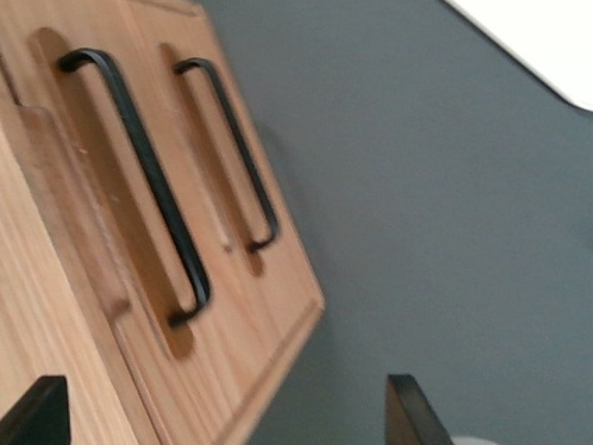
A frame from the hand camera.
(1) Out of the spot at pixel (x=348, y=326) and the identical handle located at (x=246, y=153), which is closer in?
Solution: The identical handle located at (x=246, y=153) is closest.
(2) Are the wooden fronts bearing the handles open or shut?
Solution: They appear shut.
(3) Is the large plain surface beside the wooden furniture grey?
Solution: Yes, it is grey.
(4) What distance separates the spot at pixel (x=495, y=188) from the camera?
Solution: That's 512 millimeters.
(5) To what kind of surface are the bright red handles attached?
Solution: The handles are black rather than red, and they are attached to a wooden surface.
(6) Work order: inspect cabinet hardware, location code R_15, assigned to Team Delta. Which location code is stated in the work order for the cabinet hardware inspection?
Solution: The stated location code is R_15.
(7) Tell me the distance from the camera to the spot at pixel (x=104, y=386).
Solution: Approximately 249 millimeters.
